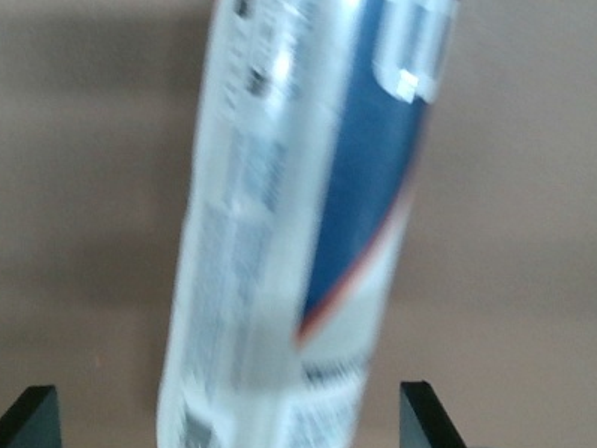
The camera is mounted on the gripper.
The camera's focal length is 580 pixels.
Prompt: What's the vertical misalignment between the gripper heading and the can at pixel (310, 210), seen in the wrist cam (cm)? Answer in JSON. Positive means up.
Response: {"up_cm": 5.2}

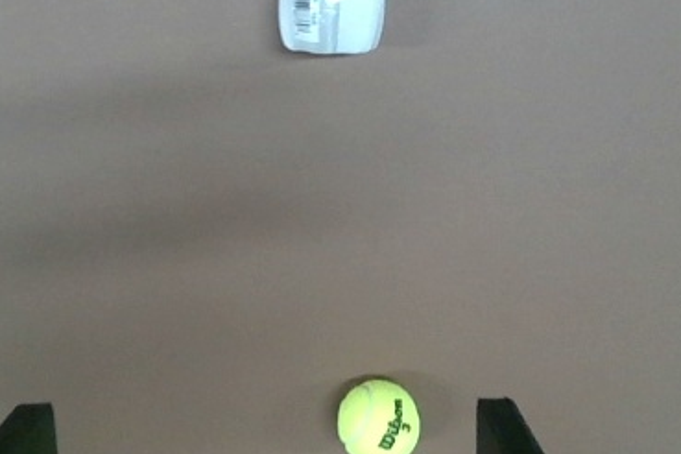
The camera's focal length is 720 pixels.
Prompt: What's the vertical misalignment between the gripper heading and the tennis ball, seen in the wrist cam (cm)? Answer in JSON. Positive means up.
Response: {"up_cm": -20.7}

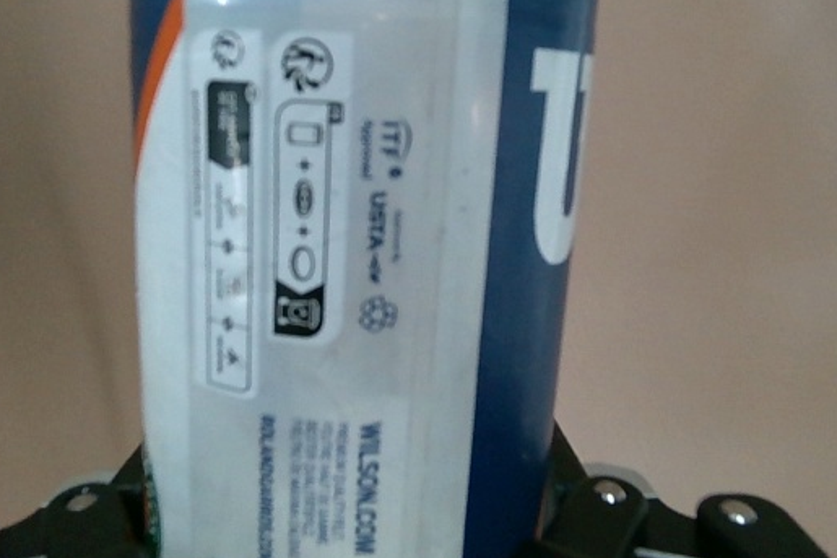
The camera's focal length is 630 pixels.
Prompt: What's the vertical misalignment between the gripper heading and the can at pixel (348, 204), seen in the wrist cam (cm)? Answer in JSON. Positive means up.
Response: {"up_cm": 6.7}

